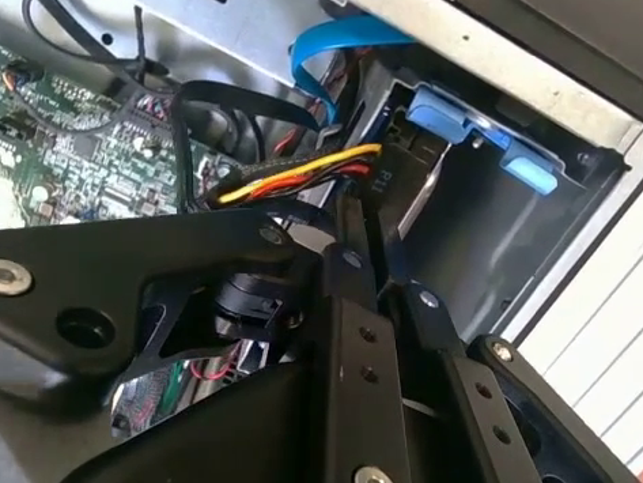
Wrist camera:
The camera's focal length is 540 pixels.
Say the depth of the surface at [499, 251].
Maybe 0.20m.

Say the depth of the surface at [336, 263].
Maybe 0.11m.

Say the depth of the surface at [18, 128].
Maybe 0.29m.

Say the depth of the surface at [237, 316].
Maybe 0.11m.

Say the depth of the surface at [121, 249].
Maybe 0.09m.

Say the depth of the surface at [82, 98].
Maybe 0.28m.

